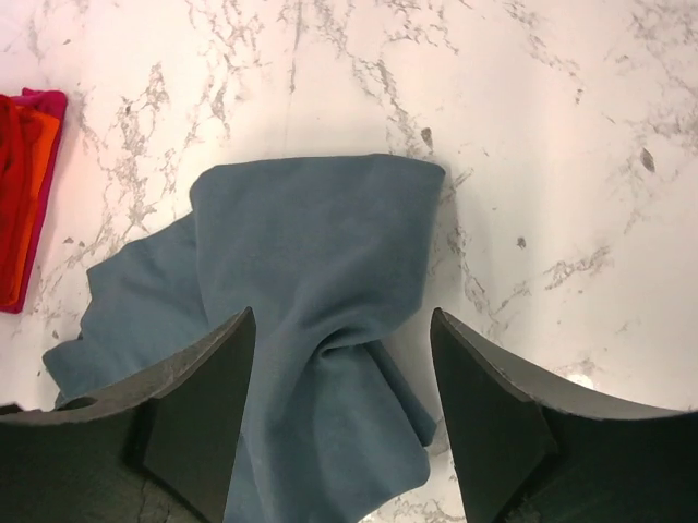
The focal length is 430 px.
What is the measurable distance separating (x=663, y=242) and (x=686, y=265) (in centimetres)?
1.6

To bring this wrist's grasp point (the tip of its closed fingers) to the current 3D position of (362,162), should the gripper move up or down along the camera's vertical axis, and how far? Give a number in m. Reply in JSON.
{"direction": "up", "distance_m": 0.084}

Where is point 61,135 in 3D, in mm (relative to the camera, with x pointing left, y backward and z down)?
(300, -444, -134)

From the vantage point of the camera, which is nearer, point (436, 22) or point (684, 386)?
point (684, 386)

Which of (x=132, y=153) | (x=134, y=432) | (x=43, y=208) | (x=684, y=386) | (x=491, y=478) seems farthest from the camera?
(x=43, y=208)

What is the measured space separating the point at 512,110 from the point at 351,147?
0.110 metres

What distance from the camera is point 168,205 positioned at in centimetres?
37.1

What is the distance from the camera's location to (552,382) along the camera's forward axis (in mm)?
86

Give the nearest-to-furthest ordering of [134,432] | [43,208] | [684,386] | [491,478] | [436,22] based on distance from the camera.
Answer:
[134,432] < [491,478] < [684,386] < [436,22] < [43,208]

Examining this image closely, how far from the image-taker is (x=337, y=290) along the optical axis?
22.5 cm

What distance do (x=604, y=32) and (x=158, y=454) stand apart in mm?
313

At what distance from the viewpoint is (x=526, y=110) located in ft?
0.872

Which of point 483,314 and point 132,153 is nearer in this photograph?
point 483,314

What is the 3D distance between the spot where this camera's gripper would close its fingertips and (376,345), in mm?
110

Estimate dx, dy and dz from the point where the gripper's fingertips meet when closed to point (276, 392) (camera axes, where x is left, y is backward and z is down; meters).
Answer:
(0.033, -0.060, 0.043)

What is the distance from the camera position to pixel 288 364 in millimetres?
211

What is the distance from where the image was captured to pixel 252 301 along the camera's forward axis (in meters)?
0.251

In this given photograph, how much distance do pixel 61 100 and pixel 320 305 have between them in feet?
1.328

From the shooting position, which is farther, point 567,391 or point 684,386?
point 684,386

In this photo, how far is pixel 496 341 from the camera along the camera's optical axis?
25.4cm

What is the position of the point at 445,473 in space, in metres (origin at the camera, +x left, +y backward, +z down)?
(-0.059, -0.254, 0.127)

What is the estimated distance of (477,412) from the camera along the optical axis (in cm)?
9.9

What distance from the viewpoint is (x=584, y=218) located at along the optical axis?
0.245 m

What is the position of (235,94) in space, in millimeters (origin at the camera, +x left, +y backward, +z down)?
(95, -359, -143)

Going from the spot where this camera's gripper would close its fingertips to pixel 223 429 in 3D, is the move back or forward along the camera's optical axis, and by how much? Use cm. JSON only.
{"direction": "back", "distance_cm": 3.8}

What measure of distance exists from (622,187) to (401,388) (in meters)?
0.170

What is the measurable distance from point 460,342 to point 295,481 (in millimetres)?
148
